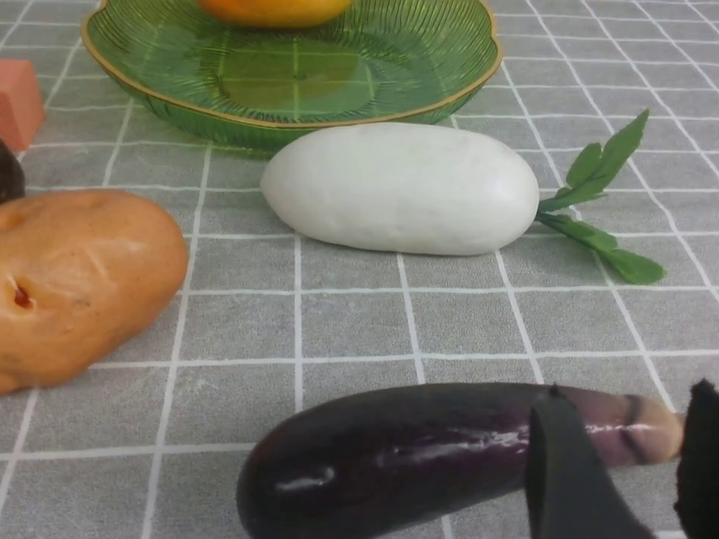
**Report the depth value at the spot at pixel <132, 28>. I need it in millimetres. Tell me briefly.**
About 430 mm from the camera.

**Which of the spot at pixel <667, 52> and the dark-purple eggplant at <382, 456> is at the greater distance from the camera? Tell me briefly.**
Farther: the spot at pixel <667, 52>

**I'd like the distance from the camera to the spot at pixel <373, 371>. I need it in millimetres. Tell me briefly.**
269 mm, roughly.

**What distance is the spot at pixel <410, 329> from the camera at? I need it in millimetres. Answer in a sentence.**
It's 286 mm away.

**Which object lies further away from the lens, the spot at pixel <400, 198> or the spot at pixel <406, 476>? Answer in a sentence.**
The spot at pixel <400, 198> is the more distant one.

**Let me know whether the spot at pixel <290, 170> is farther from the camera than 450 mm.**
no

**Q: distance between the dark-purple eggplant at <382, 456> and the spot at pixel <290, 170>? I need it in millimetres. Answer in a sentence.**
They're about 153 mm apart.

